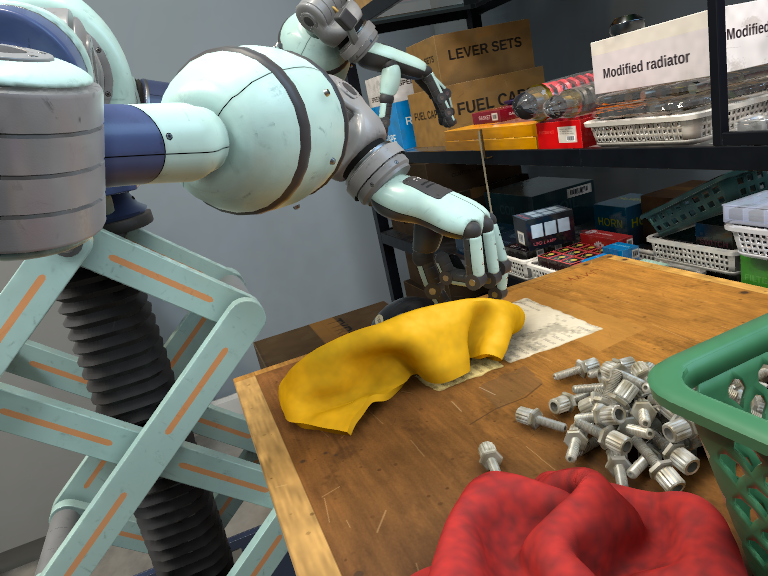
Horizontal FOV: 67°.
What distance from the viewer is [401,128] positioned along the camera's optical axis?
138.9cm

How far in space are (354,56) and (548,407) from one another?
0.640 metres

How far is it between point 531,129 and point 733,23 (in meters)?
0.322

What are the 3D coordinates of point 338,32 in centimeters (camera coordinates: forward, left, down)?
(83.3, 6.5, -36.4)

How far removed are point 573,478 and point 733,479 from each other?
0.071 metres

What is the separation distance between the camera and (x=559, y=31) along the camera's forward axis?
147.2 centimetres

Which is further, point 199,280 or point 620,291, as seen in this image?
point 199,280

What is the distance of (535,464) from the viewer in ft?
1.149

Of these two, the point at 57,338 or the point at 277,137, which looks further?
the point at 57,338

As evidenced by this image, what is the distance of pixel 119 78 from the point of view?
2.168ft

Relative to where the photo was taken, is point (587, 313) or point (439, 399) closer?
point (439, 399)

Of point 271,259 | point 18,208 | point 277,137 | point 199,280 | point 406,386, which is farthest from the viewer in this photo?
point 271,259

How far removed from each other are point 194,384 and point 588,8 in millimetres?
1214

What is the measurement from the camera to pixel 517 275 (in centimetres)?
102.2

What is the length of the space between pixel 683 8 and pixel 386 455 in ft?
3.757

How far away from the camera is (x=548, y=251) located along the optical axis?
100.8 cm

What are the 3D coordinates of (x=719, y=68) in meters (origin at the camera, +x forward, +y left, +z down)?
(0.555, -0.319, -0.208)

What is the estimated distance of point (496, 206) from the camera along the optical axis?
1.373 meters

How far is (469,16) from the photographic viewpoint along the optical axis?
5.345 ft

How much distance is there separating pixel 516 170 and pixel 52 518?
1.221 metres

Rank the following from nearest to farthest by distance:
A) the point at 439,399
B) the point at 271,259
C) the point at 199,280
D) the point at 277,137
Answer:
the point at 277,137 → the point at 439,399 → the point at 199,280 → the point at 271,259

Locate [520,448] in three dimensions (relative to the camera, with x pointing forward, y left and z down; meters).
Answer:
(0.368, -0.086, 0.101)

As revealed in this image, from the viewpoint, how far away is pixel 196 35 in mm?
1797
